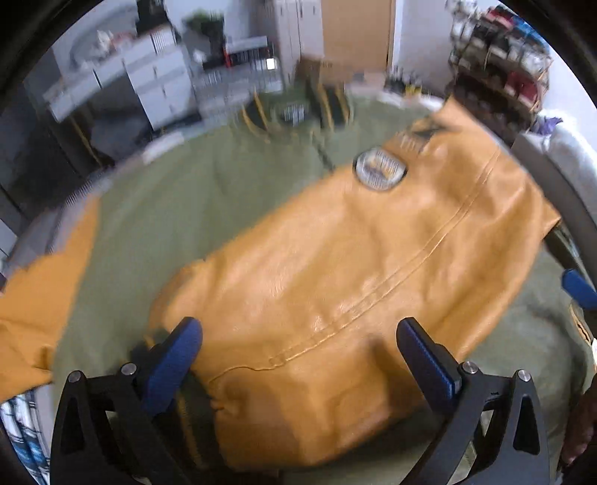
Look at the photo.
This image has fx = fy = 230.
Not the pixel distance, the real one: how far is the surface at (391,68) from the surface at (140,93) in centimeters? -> 166.5 cm.
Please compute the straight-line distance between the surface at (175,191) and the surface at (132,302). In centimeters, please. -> 12.1 cm.
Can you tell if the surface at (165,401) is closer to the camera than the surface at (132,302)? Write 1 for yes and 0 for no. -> 1
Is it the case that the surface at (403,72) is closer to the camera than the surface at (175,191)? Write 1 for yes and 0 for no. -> 0
